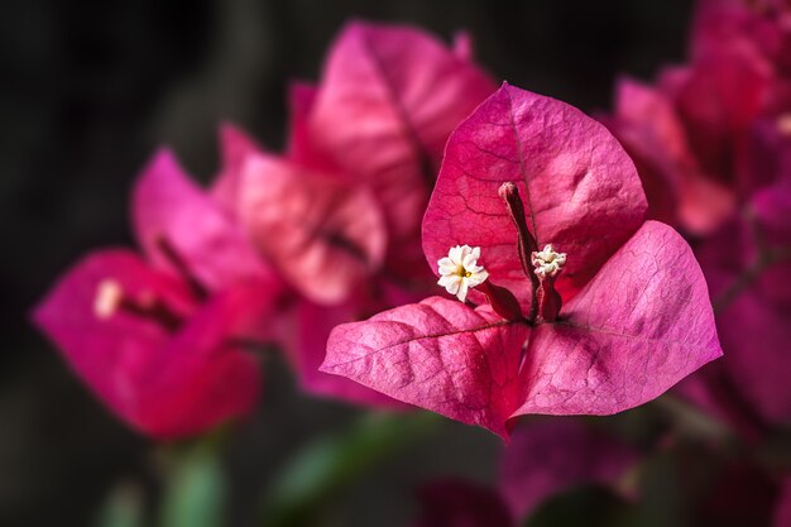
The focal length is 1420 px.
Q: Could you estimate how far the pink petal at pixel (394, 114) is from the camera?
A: 23.5 centimetres.
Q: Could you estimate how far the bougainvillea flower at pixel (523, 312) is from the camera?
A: 18.5 centimetres.
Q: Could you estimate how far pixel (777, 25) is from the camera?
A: 24.6 centimetres.
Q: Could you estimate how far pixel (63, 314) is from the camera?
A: 26.4 centimetres.
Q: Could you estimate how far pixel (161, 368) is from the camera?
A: 24.8 centimetres.
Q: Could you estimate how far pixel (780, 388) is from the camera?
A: 24.7 centimetres.
